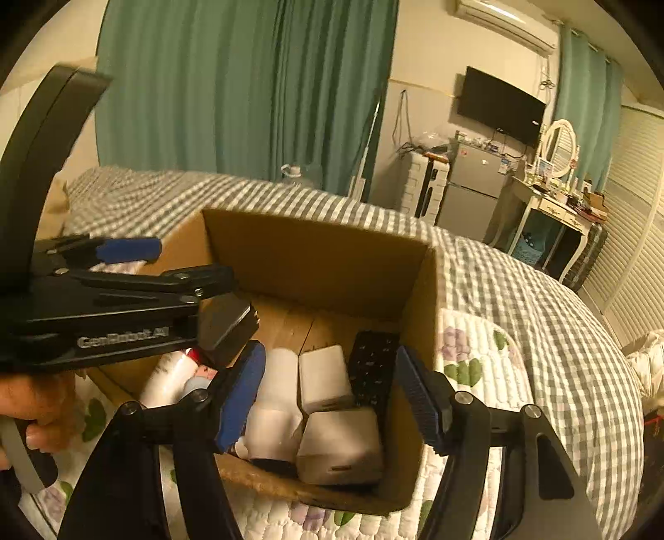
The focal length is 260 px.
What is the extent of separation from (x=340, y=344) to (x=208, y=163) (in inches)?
58.21

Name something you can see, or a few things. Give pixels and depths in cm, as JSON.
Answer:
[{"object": "open cardboard box", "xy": [316, 249], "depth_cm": 22.4}, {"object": "grey checked bedspread", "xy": [540, 312], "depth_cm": 28.9}, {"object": "remote", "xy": [372, 370], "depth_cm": 21.1}, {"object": "white floral quilted mat", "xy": [477, 345], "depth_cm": 24.7}]

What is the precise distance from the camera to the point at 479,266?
363 millimetres

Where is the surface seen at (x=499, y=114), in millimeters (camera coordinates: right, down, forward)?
(1272, -1255, 1333)

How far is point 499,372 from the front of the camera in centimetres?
21.8

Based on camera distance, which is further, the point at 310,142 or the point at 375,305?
the point at 310,142

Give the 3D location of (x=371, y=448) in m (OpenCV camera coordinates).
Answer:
(0.026, 0.110, 0.139)

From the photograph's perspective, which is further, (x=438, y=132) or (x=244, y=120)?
(x=438, y=132)

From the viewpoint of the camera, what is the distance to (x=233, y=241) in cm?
24.1

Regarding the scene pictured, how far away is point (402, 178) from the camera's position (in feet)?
5.500

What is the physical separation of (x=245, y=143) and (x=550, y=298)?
1.936m

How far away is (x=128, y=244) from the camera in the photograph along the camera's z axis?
142 millimetres

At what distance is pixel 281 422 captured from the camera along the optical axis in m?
0.156

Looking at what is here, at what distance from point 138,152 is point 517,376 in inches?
54.66

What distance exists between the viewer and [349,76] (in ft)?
5.139

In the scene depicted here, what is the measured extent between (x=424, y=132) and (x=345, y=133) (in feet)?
2.118

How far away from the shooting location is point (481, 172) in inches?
55.41
